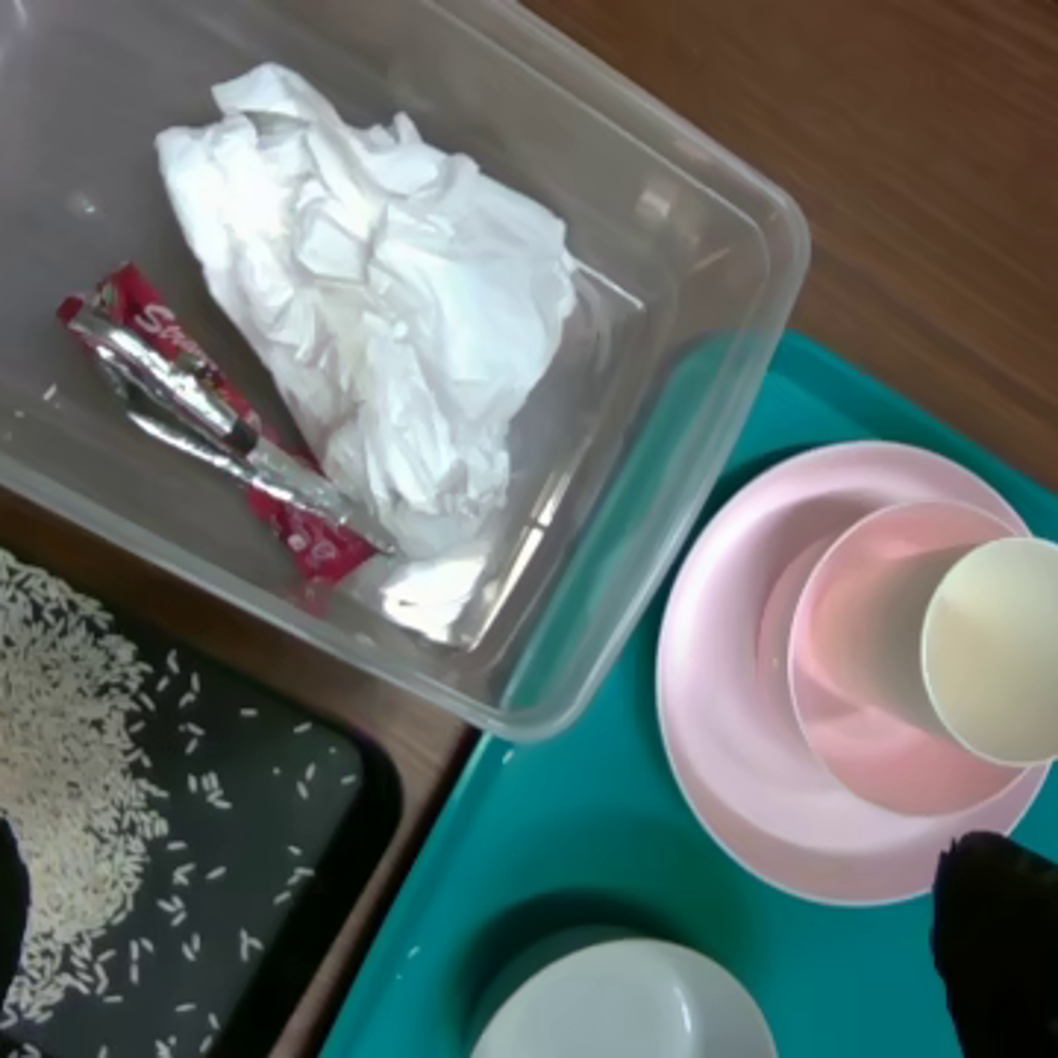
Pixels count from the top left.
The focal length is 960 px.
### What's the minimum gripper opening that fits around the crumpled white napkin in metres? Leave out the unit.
0.111

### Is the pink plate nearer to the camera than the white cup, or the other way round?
white cup

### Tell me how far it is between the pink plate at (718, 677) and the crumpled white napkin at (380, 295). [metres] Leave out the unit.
0.197

